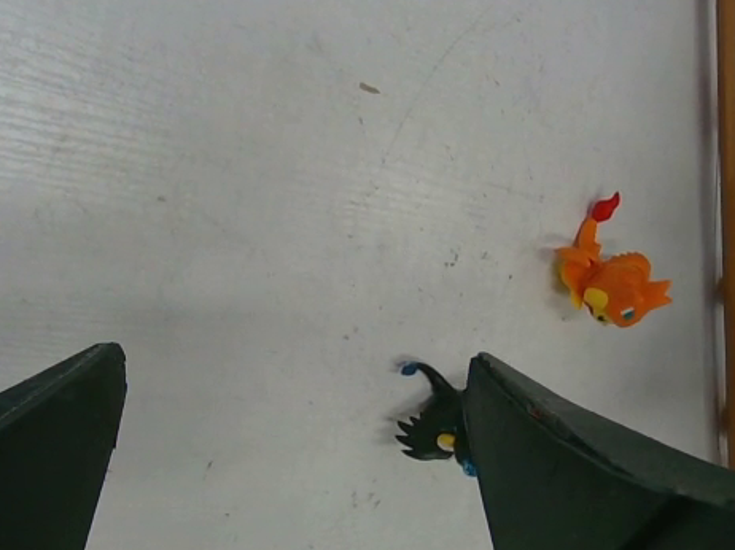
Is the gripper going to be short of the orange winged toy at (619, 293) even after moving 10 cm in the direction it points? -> yep
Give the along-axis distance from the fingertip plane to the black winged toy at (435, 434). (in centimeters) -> 7.9
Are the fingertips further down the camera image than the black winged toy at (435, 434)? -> nope
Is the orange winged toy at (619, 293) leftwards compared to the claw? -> nope
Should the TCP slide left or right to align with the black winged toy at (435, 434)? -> right
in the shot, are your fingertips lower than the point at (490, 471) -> nope
